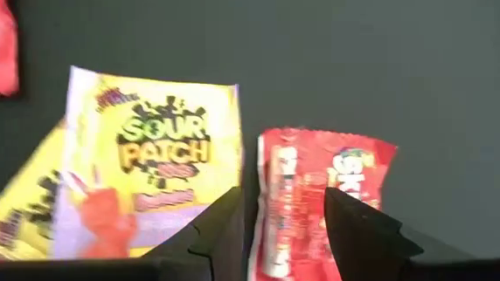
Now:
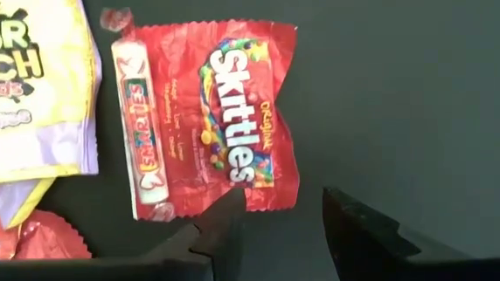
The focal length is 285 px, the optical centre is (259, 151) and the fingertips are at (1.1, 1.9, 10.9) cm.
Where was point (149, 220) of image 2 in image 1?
out of view
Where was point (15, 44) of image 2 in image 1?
[193, 134]
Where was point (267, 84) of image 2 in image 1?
[376, 186]
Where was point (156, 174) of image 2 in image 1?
[287, 252]
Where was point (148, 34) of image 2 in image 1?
[296, 138]
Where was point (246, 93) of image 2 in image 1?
[361, 191]
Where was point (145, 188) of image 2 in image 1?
[278, 264]
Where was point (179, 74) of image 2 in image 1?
[310, 171]
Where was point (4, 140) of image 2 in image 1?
[174, 216]
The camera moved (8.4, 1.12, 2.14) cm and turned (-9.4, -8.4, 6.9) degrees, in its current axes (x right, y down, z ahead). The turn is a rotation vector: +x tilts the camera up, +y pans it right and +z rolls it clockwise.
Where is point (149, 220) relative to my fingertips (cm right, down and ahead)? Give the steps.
Match in image 1: out of view, so can't triangulate
Depth ≈ 11.8 cm
Right of the camera = (x - centre x) * depth / focal length = (149 - 259) * 11.8 / 285 = -4.6 cm
Down from the camera = (y - centre y) * depth / focal length = (220 - 151) * 11.8 / 285 = 2.9 cm
Offset = (right, down, depth) - fingertips = (-4.6, 2.9, 11.8) - (1.1, 1.9, 10.9) = (-5.7, 1.0, 0.9) cm
Is that point where the fingertips would close? no
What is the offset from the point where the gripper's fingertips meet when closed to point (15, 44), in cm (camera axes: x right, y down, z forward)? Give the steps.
Match in image 1: (193, 134)
Lens distortion: small
With the camera's turn undone = (193, 134) rotated by (9.4, 8.4, -6.9) degrees = (231, 93)
Disparity in x = 231 - 15 = 216 px
Pixels from centre = 231 - 259 = -28 px
Depth = (focal length * move right - pixels from centre * move ahead) / disparity = (285 * 8.4 - (-28) * 2.14) / 216 = (2394 - (-59.92)) / 216 = 2453.92 / 216 = 11.4 cm
Right of the camera = (x - centre x) * depth / focal length = (15 - 259) * 11.4 / 285 = -9.8 cm
Down from the camera = (y - centre y) * depth / focal length = (44 - 151) * 11.4 / 285 = -4.3 cm
Offset = (right, down, depth) - fingertips = (-9.8, -4.3, 11.4) - (1.1, 1.9, 10.9) = (-10.9, -6.2, 0.5) cm
Is that point where the fingertips would close? no
